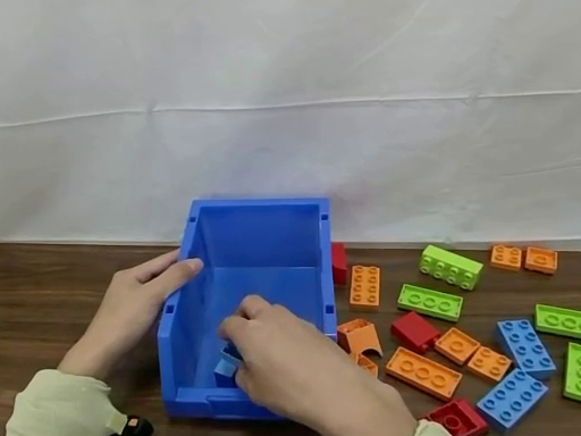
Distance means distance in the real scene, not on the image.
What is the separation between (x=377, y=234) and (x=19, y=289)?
0.451 m

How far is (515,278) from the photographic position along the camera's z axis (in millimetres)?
642

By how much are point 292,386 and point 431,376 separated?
21.9 cm

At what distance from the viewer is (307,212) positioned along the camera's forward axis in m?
0.591

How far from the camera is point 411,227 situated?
661 millimetres

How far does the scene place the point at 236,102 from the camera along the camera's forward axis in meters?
0.566

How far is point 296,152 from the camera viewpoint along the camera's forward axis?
1.982ft

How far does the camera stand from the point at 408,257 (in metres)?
0.674

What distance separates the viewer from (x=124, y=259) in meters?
0.694

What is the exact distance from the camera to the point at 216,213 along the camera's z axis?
1.940ft

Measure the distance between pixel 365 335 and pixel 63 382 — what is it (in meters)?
0.289

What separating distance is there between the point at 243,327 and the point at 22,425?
0.184 meters

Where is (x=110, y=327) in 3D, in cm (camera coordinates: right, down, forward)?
(-15.3, 10.4, 44.3)

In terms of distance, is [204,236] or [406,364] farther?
[204,236]

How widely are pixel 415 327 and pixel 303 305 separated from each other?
0.125 metres

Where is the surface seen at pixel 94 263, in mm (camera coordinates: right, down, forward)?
(-255, 66, 677)

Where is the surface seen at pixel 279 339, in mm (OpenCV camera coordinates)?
(-8, 95, 376)

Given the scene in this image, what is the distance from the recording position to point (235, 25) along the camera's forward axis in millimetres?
512

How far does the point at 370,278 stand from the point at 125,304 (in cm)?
29.2

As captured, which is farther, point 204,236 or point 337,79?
point 204,236
